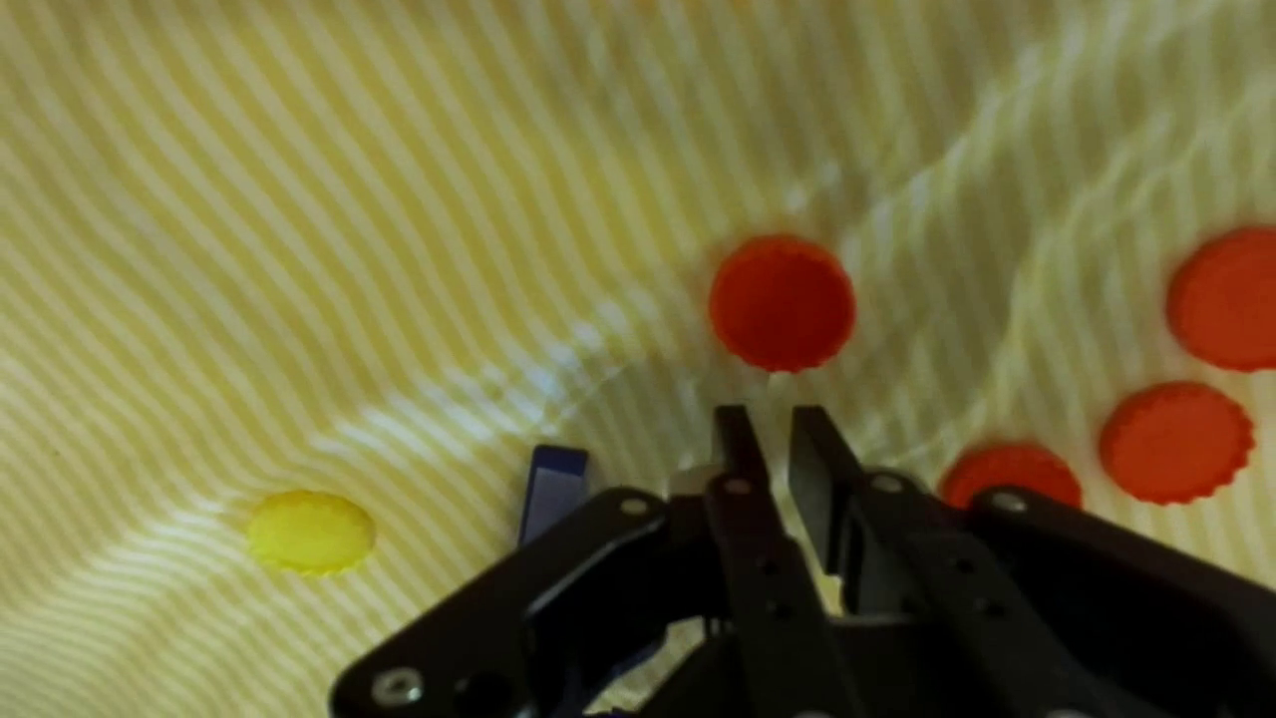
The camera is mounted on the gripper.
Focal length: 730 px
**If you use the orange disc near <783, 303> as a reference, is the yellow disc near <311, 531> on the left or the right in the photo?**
left

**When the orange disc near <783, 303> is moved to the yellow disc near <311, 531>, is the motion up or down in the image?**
down

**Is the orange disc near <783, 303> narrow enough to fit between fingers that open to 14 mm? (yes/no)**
no

